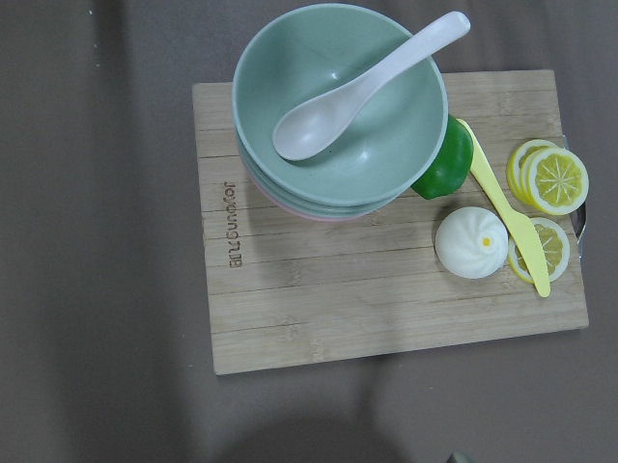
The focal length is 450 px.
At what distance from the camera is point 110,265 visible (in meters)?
0.359

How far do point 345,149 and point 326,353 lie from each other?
0.166 metres

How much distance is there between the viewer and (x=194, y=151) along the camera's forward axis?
14.77 inches

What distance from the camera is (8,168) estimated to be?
356 millimetres

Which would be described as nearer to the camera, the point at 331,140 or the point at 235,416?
the point at 331,140

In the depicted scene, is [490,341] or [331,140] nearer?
[331,140]

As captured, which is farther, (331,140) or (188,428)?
(188,428)

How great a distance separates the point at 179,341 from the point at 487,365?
0.264 meters

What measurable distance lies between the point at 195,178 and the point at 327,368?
19.4 centimetres

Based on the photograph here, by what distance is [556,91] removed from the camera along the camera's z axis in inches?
16.31

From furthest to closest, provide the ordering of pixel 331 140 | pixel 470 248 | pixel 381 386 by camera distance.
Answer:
pixel 381 386 > pixel 470 248 > pixel 331 140

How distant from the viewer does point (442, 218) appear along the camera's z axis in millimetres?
389

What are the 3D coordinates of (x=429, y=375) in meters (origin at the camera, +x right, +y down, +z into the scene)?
(0.102, 0.125, 0.383)

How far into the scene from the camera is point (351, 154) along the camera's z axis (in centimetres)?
32.6

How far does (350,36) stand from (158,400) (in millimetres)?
311

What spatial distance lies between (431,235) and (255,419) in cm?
21.2

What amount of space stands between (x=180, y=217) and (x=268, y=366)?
141mm

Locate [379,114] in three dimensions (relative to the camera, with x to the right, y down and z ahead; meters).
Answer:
(0.050, -0.085, 0.327)

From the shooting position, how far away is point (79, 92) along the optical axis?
0.368 m

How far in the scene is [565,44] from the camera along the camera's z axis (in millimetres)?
428

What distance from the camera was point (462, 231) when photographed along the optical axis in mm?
358

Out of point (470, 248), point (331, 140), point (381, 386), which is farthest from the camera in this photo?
point (381, 386)

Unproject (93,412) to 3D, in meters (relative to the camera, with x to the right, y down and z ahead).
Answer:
(-0.170, 0.143, 0.348)
